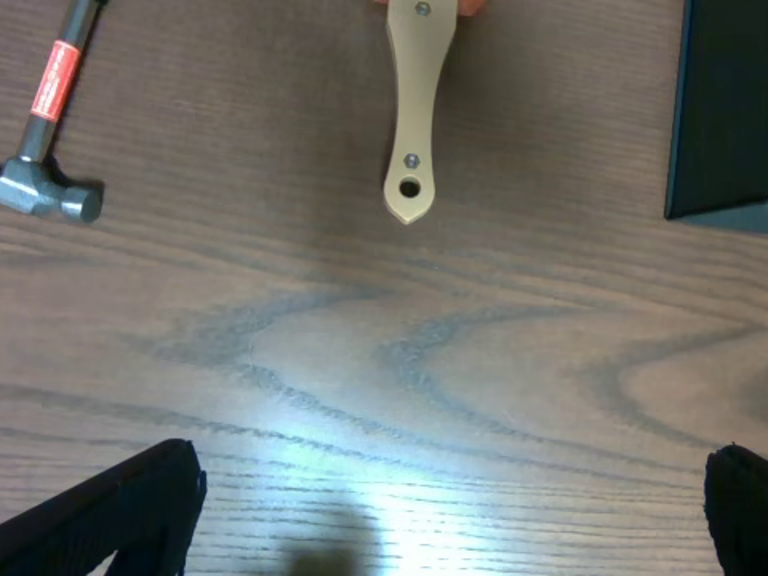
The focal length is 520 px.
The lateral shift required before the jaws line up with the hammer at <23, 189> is 7.5 inches left.
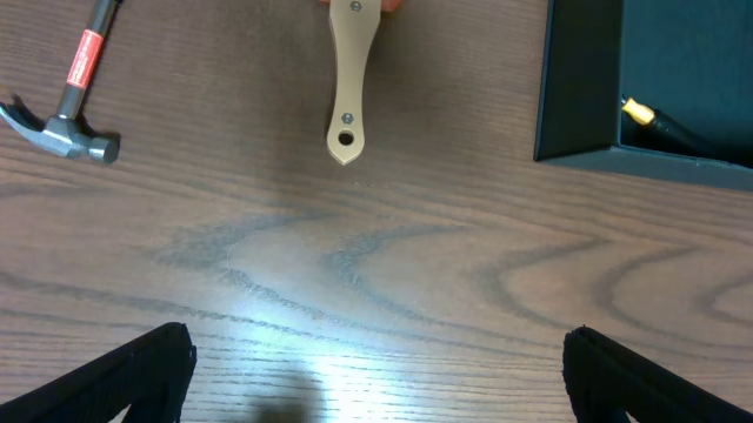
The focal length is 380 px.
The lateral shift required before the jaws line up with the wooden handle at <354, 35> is 0.6 inches left.
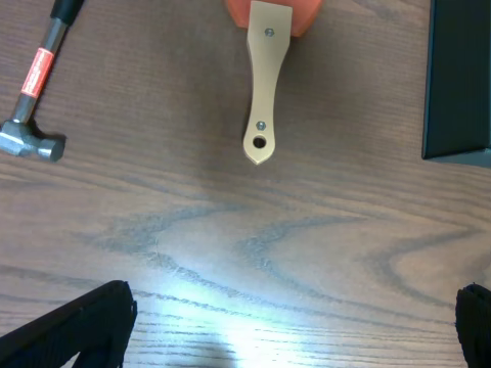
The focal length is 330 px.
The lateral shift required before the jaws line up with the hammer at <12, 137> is 7.8 inches left.
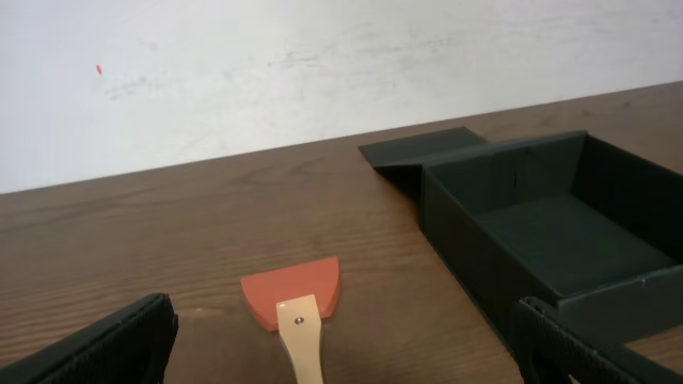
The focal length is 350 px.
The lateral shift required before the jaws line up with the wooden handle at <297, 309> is 1.5 inches left.
